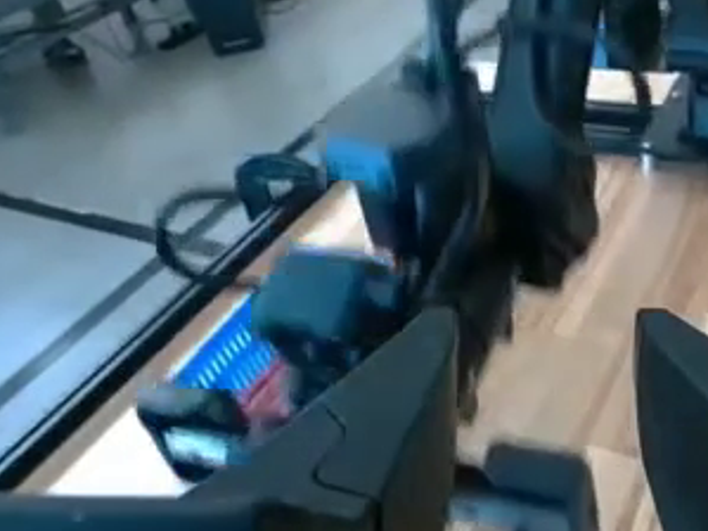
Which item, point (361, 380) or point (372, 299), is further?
point (372, 299)

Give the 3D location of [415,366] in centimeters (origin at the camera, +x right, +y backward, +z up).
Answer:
(0.7, -8.6, -1.1)

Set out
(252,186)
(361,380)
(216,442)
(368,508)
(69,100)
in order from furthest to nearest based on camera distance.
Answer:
(69,100), (252,186), (216,442), (361,380), (368,508)

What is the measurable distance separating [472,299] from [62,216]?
2.727 metres

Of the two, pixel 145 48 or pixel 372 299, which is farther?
pixel 145 48

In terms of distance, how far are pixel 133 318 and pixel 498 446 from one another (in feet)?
6.869

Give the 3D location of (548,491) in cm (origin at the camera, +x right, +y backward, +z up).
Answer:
(6.2, -24.0, -7.1)

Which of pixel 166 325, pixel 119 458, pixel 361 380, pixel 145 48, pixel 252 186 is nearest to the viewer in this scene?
pixel 361 380

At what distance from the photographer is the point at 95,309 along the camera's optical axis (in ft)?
7.622

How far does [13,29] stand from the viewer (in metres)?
3.738

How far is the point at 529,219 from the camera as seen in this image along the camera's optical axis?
349mm

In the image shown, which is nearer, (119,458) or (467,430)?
(467,430)

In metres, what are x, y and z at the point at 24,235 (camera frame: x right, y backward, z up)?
(-1.086, -2.790, 0.106)

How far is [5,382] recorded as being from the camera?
2156 mm

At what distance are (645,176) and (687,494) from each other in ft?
2.203

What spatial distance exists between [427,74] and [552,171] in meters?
0.083

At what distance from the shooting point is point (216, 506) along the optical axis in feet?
0.125

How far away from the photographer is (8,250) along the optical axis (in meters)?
2.739

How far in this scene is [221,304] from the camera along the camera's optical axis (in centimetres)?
70.7

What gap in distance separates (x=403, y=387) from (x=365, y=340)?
17.9 centimetres

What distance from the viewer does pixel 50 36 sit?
375.9cm

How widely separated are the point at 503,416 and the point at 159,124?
2.994 m

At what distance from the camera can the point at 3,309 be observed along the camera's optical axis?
2.447m
